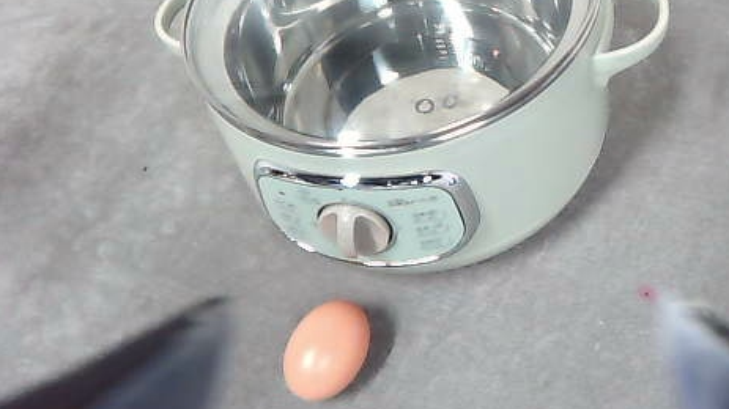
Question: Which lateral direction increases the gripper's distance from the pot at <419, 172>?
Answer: Right

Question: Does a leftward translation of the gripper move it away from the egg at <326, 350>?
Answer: No

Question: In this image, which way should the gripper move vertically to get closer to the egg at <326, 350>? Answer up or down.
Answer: Down

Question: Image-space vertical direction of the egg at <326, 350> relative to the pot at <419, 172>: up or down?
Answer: Down

